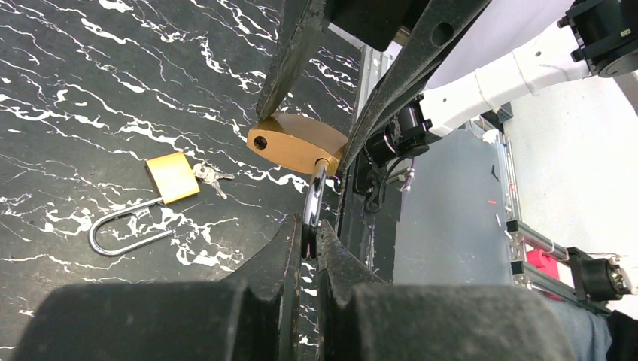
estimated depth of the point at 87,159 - 0.36 metres
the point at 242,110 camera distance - 0.50 metres
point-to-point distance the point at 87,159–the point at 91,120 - 0.05 metres
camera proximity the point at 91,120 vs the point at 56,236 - The point at 56,236
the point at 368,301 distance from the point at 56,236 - 0.39 metres
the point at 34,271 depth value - 0.30 metres
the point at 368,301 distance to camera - 0.04 metres
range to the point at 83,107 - 0.37 metres
